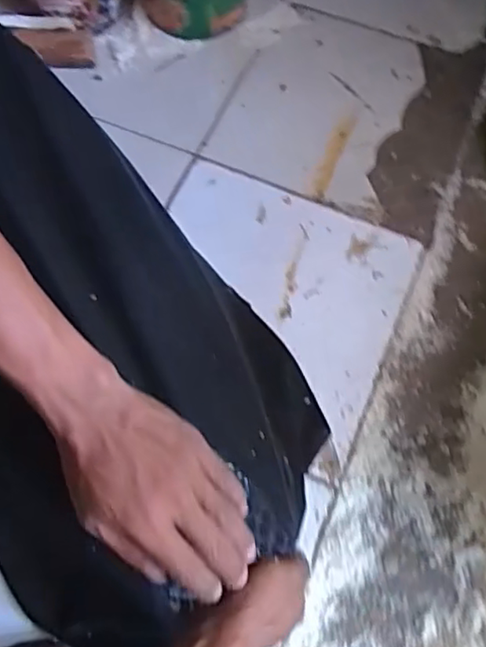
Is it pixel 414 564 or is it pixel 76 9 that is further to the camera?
pixel 76 9

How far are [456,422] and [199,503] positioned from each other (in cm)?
35.1

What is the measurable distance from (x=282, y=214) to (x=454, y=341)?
0.236m

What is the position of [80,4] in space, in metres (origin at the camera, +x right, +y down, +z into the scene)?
(-0.205, -0.404, 0.742)

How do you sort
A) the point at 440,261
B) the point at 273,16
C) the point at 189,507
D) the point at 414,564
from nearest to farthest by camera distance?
the point at 189,507 → the point at 414,564 → the point at 440,261 → the point at 273,16

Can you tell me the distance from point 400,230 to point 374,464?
0.880ft

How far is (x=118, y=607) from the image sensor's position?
1.751 ft

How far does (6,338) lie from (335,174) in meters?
0.490

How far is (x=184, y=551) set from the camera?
412mm

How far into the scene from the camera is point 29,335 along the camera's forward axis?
380mm

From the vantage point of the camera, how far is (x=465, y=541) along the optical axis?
2.031 feet

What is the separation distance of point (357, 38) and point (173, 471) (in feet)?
2.178

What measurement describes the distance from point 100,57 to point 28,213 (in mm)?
345

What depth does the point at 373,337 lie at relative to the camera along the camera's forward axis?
2.242ft

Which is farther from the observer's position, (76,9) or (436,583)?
(76,9)

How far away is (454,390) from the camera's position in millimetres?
679

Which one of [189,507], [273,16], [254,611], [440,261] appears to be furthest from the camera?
[273,16]

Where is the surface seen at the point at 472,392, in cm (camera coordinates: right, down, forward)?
(23.7, 7.0, 67.6)

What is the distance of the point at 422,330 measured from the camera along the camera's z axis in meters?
0.698

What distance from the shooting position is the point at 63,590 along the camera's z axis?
1.821 feet

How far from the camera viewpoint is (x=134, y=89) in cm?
77.9

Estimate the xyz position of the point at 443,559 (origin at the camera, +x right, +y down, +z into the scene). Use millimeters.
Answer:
(185, 218, 617)

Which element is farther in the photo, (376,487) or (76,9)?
(76,9)
